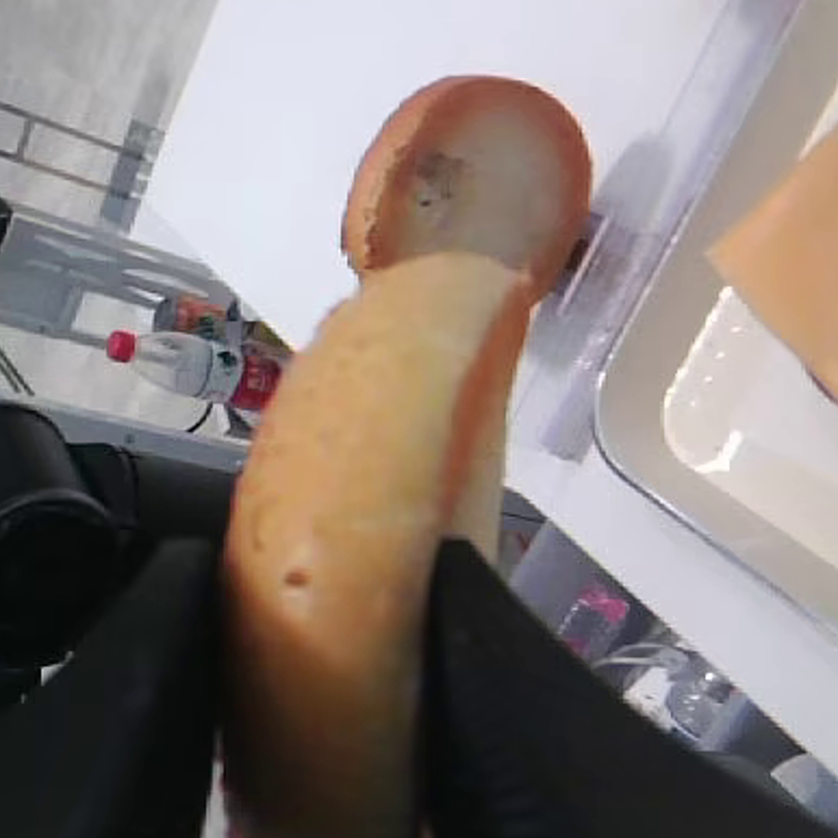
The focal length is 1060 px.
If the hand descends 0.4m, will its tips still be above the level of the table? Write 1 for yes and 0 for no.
0
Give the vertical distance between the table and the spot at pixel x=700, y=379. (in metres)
~0.000m
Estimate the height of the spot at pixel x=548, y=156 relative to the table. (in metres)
~0.038m
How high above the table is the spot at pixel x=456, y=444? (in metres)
~0.225m
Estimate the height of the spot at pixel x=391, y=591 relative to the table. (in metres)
~0.233m
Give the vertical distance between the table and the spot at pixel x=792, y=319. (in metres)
~0.055m
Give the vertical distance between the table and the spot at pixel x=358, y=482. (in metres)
~0.236m
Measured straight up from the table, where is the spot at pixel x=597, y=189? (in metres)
~0.000m
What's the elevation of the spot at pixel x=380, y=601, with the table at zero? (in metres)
~0.234m
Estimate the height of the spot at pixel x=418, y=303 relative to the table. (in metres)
~0.225m
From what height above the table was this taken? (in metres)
~0.296m
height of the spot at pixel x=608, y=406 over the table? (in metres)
~0.022m
